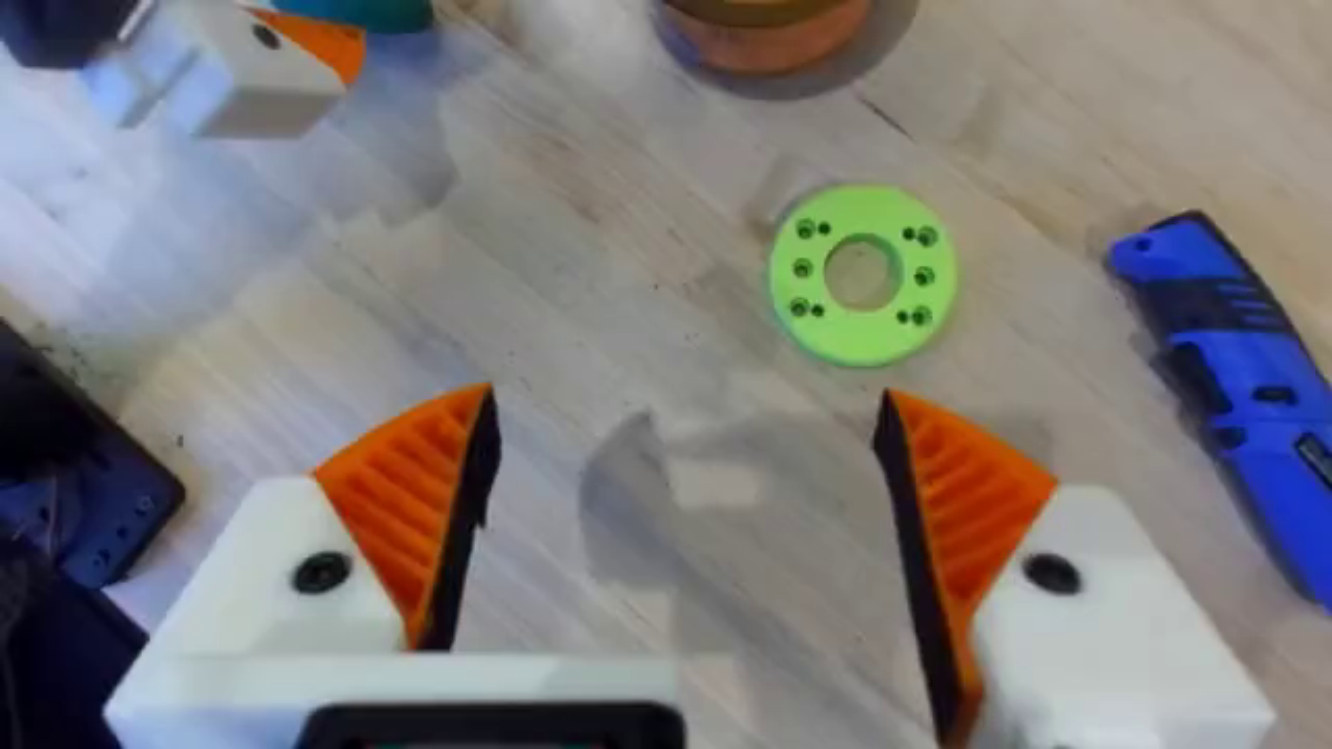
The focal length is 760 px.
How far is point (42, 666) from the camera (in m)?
1.03
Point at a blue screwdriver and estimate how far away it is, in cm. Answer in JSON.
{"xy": [1228, 385], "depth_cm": 33.8}
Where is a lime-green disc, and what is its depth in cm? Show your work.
Pixel: (862, 275)
Opposite edges: (769, 275), (956, 275)
Span in the image = 956 - 769 = 187 px
Physical span ≈ 8.9 cm
Distance from the camera = focal length × physical span / span in the image = 760 × 8.9 / 187 = 36.2 cm
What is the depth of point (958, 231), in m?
0.38
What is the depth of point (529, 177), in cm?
40.2
